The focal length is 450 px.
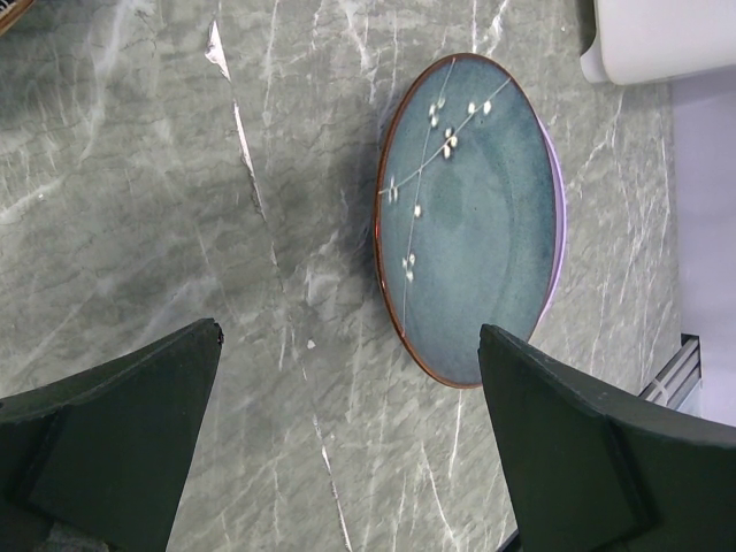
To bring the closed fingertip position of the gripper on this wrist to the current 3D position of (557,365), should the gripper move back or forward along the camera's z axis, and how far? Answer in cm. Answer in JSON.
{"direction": "back", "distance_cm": 4.6}

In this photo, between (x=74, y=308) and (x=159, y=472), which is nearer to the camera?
(x=159, y=472)

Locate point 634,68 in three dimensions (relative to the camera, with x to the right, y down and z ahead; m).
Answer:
(0.242, -0.190, 0.403)

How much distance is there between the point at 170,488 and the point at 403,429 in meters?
0.222

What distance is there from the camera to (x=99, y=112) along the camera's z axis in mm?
191

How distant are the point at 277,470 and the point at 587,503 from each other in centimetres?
21.4

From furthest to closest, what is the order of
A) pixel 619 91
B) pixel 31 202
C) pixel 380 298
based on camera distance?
pixel 619 91
pixel 380 298
pixel 31 202

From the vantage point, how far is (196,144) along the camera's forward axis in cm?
21.6

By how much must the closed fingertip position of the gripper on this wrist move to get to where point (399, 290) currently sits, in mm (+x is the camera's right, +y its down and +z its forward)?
(24, -11, 102)

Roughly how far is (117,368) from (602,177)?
49.6 centimetres

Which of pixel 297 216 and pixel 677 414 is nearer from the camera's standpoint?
pixel 677 414

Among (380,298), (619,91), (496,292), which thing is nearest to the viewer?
(380,298)

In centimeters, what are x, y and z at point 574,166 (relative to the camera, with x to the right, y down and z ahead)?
(20.1, -10.9, 43.3)

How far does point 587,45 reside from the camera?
1.428ft

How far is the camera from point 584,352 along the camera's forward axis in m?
0.474

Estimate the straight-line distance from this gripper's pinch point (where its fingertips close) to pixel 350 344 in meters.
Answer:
0.135

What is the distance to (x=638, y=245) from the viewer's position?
54.0 centimetres

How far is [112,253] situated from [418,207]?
165mm

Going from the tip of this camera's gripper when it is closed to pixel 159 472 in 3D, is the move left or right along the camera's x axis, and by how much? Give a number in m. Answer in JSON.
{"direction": "left", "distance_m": 0.044}

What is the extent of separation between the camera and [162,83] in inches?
8.07

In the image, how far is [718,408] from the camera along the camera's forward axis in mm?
712

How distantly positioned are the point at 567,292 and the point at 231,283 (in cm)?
34.1

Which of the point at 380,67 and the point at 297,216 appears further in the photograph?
the point at 380,67

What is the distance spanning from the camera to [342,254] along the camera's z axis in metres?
0.273

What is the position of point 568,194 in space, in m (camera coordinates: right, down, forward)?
(0.194, -0.081, 0.431)

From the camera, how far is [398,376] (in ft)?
1.014

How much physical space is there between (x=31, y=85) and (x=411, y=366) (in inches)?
10.07
